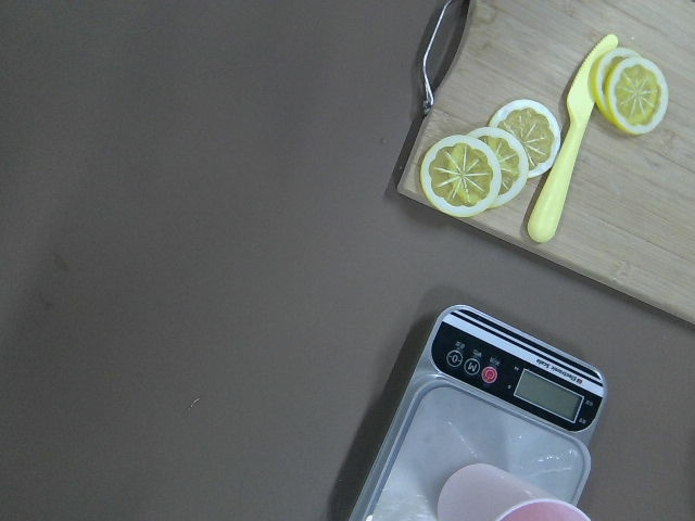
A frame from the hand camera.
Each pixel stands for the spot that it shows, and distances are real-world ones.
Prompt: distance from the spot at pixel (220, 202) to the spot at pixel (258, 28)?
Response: The vector from the spot at pixel (220, 202) to the spot at pixel (258, 28) has a length of 12.9 centimetres.

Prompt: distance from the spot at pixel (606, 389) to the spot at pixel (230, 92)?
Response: The vector from the spot at pixel (606, 389) to the spot at pixel (230, 92) has a length of 35.4 centimetres.

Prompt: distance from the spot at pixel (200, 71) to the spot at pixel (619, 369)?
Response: The vector from the spot at pixel (200, 71) to the spot at pixel (619, 369) has a length of 39.6 centimetres.

